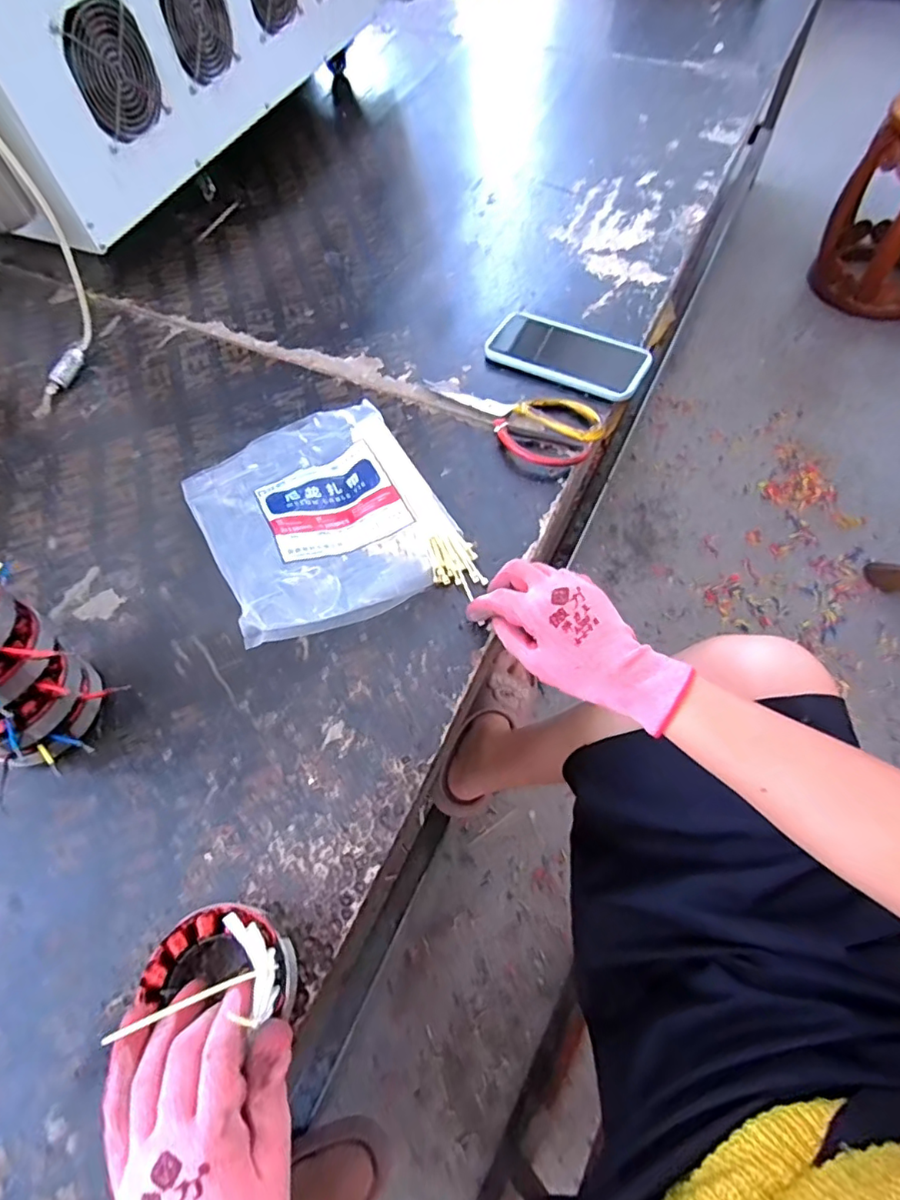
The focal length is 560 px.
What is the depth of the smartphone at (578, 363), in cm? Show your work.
Edge pixels: (490, 336), (641, 382)
Real size across the line of sight ≈ 17.1 cm
Apparent size = √((641 - 490)² + (382 - 336)²) = 158 px
Distance = focal length · real size / apparent size = 560 · 17.1 / 158 = 60.6 cm
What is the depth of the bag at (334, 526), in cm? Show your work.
Edge pixels: (243, 643), (474, 548)
Real size across the line of sight ≈ 22.3 cm
Apparent size = √((474 - 243)² + (643 - 548)²) = 250 px
Distance = focal length · real size / apparent size = 560 · 22.3 / 250 = 50.0 cm
